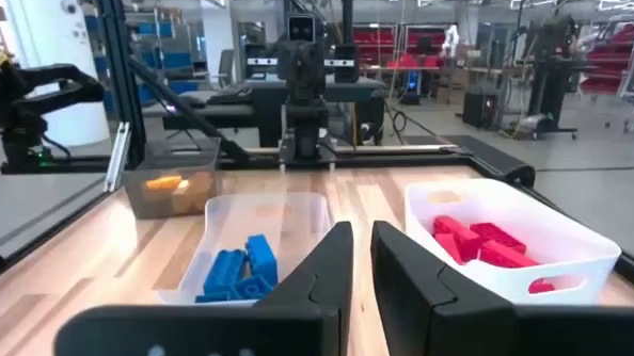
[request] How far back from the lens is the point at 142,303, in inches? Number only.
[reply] 14.1
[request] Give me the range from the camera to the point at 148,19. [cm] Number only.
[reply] 448.8
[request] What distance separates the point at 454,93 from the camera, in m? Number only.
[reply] 4.738
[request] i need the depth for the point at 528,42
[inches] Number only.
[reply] 171.4
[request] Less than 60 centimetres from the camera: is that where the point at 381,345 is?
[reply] Yep.
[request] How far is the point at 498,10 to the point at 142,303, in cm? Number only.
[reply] 523.1
